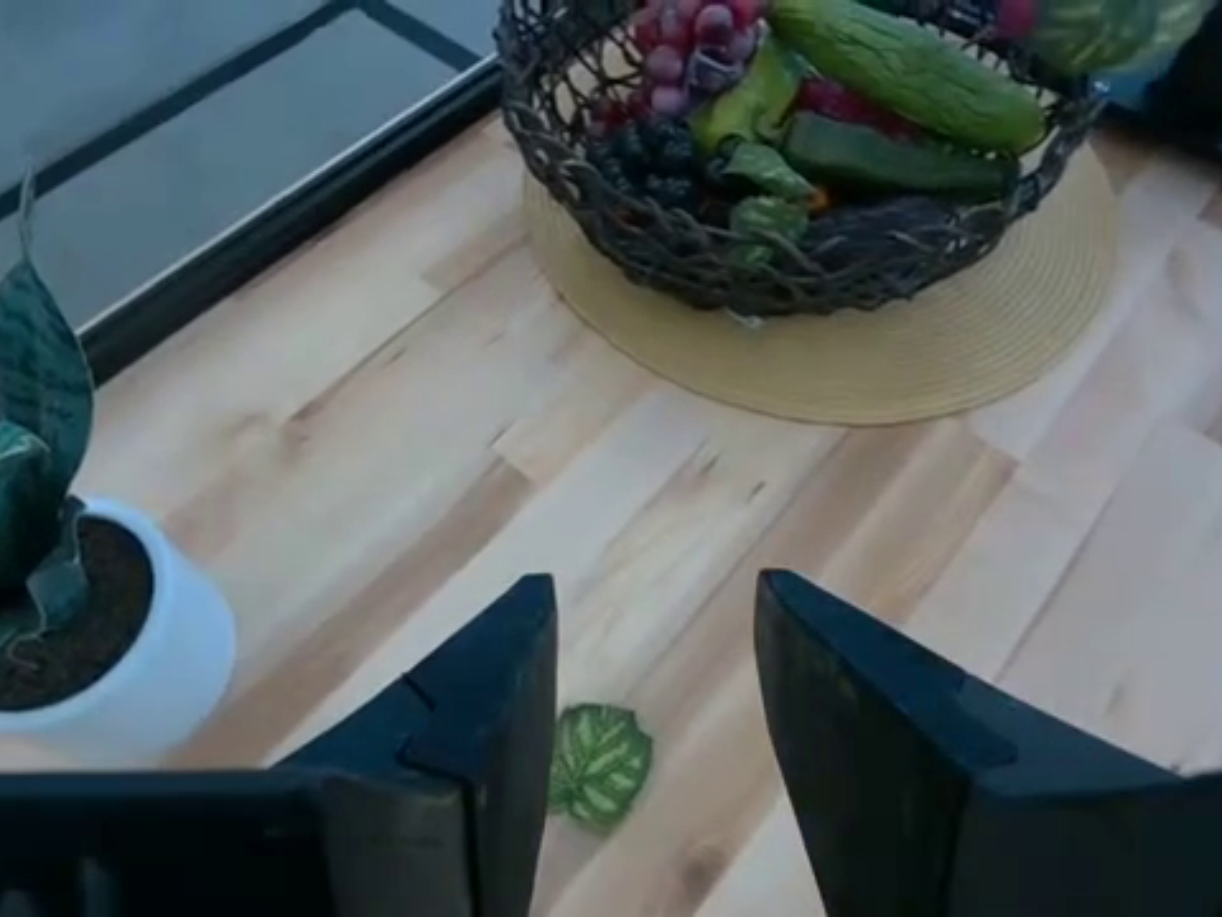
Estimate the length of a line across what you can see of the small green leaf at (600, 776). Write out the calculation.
True span ≈ 5.1 cm
Edges: (594, 831), (608, 704)
Apparent span = √((608 - 594)² + (831 - 704)²) = 128 px
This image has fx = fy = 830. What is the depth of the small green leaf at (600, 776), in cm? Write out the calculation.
Depth = focal length · true span / apparent span = 830 · 5.1 / 128 = 33.1 cm
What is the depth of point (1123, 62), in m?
0.351
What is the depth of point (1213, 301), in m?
0.482
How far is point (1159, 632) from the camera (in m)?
0.384
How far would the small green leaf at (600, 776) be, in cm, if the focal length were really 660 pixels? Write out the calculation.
Depth = focal length · true span / apparent span = 660 · 5.1 / 128 = 26.3 cm
